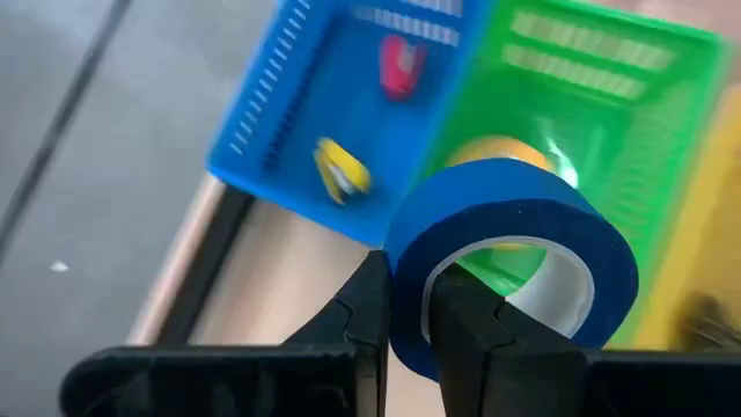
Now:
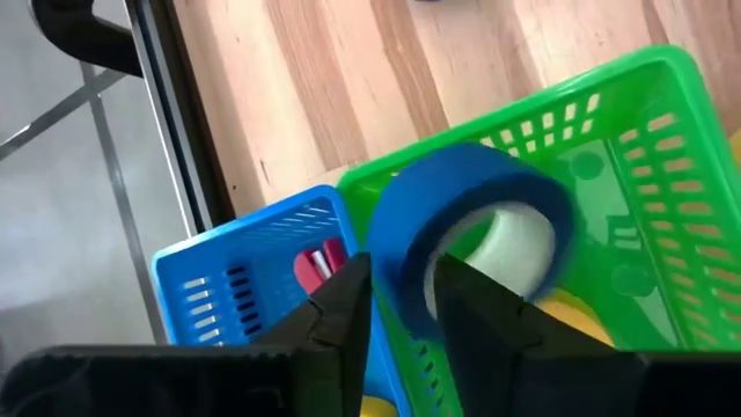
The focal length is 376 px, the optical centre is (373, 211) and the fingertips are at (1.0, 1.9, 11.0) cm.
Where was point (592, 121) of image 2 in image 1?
[641, 85]
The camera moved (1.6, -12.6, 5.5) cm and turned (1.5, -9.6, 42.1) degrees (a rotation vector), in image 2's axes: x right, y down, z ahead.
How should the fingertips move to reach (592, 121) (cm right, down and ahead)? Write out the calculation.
In image 1: (641, 85)
Lens distortion: small
Without the rotation = (641, 85) rotated by (-1.5, 9.6, -42.1) degrees = (562, -103)
Shift in y = -103 − 121 = -224 px
Pixels from centre = -103 − 211 = -314 px
Depth = (focal length × move down − pixels from centre × move ahead) / shift = (376 × (-12.6) − (-314) × 5.5) / (-224) = (-4737.6 − (-1727)) / (-224) = -3010.6 / (-224) = 13.4 cm
Right of the camera = (x − centre x) × depth / focal length = (592 − 373) × 13.4 / 376 = 7.8 cm
Down from the camera = (y − centre y) × depth / focal length = (121 − 211) × 13.4 / 376 = -3.2 cm
From the fingertips = (right, down, depth) − fingertips = (7.8, -3.2, 13.4) − (1.0, 1.9, 11.0) = (6.8, -5.1, 2.4) cm
Between the fingers? no
